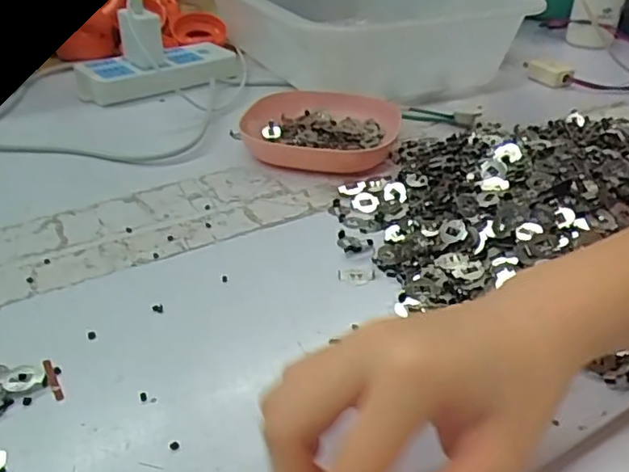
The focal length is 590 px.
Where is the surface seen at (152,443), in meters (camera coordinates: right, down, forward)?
(-0.071, 0.091, 0.259)

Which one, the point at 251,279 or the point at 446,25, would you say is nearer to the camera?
the point at 251,279

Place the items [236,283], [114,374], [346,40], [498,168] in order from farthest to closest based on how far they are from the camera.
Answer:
[346,40] > [498,168] > [236,283] > [114,374]

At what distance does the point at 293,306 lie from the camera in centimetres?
33.7

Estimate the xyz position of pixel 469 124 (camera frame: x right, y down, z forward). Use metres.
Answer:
(0.150, -0.108, 0.569)

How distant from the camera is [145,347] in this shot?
30.9cm

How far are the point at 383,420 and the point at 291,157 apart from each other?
1.060 feet

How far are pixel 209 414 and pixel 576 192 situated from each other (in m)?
0.27

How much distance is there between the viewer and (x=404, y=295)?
13.66 inches

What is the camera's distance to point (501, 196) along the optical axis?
15.24 inches

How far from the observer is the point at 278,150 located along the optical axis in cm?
47.2

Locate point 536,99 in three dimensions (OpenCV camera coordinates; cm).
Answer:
(25.4, -15.6, 67.2)

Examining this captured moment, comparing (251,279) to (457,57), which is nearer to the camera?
(251,279)

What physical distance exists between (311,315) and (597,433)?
0.499ft

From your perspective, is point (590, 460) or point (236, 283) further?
point (236, 283)

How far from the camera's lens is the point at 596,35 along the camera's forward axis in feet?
2.81

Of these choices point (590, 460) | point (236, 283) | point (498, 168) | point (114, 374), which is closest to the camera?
point (590, 460)

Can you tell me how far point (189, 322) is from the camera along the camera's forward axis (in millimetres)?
326

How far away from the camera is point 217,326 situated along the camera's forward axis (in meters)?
0.32

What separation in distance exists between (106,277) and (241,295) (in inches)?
3.34

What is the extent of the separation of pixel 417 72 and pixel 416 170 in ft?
0.61

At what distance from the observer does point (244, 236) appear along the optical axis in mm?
405

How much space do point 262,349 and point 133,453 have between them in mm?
83
